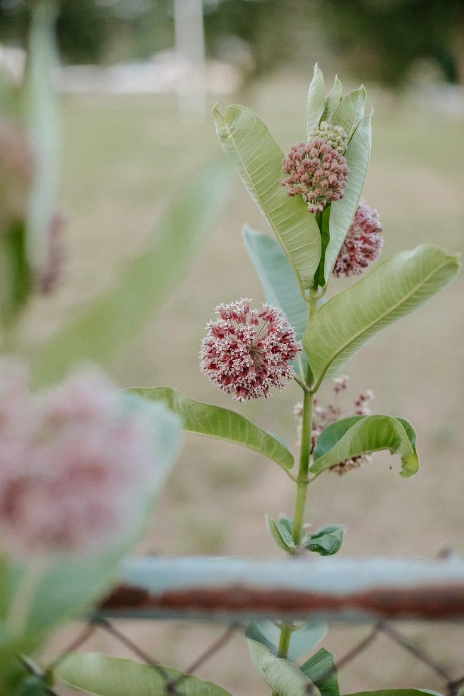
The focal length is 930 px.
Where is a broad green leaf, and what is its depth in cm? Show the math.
Pixel: (136, 285)
Edge pixels: (46, 383), (228, 176)
Span in pixels = sqrt((228 - 46)**2 + (383 - 176)**2) = 276 px
Real span ~ 13.0 cm
Depth = focal length * real span / span in pixels = 930 * 13.0 / 276 = 43.8 cm
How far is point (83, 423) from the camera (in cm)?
40.6
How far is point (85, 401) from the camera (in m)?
0.408
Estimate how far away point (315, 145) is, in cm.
60.5
